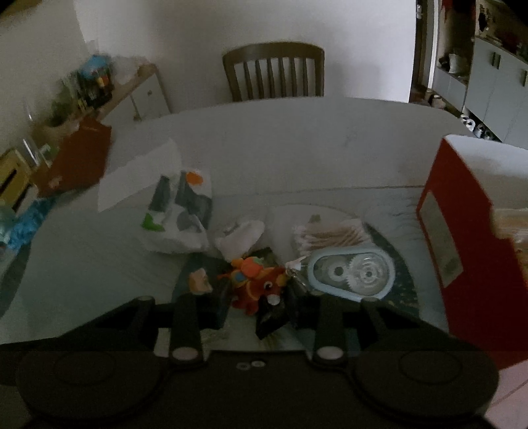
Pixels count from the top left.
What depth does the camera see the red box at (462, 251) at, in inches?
6.2 inches
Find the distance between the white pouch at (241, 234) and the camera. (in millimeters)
233 millimeters
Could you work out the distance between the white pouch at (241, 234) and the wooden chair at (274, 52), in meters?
0.997 meters
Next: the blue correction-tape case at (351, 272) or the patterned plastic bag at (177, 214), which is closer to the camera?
the blue correction-tape case
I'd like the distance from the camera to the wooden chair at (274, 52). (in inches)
34.5 inches
